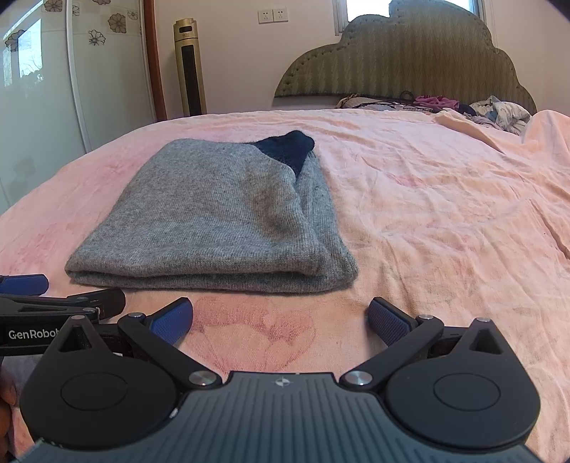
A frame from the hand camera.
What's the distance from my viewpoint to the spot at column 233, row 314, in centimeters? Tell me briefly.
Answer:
The camera sees the spot at column 233, row 314 at a depth of 15.2 centimeters.
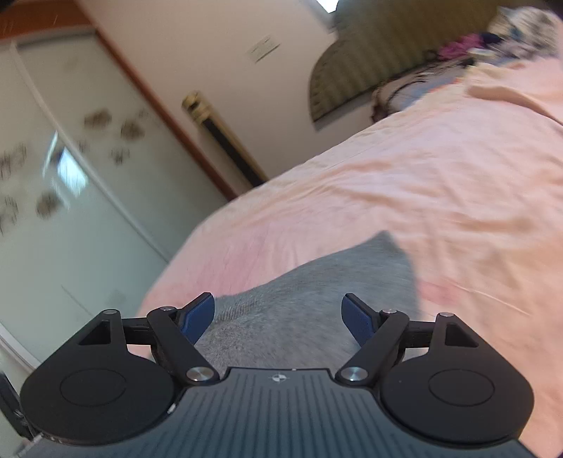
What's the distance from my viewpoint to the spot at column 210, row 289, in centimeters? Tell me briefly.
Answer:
The camera sees the spot at column 210, row 289 at a depth of 50.2 centimeters.
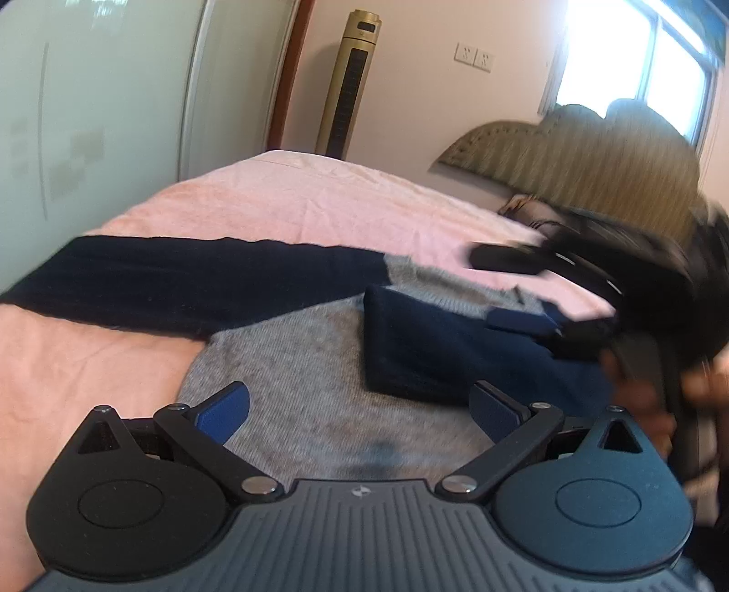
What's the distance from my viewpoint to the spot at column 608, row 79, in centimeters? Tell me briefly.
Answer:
The camera sees the spot at column 608, row 79 at a depth of 105.8 centimeters.
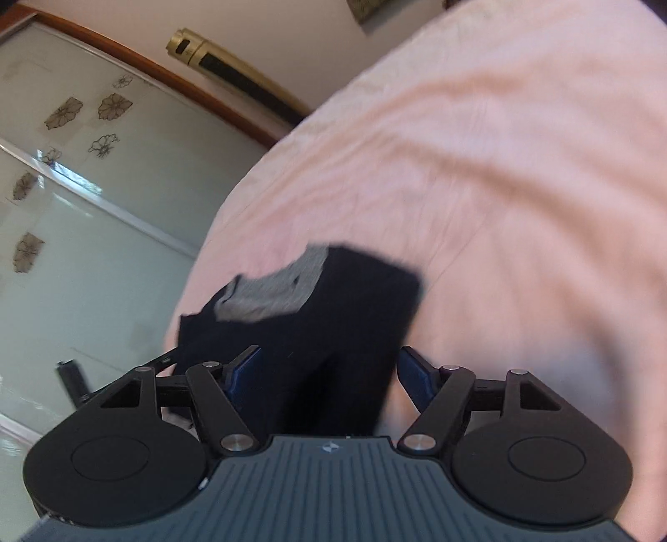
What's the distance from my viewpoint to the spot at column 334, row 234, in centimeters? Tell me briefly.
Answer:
The camera sees the spot at column 334, row 234 at a depth of 27.4 centimeters.
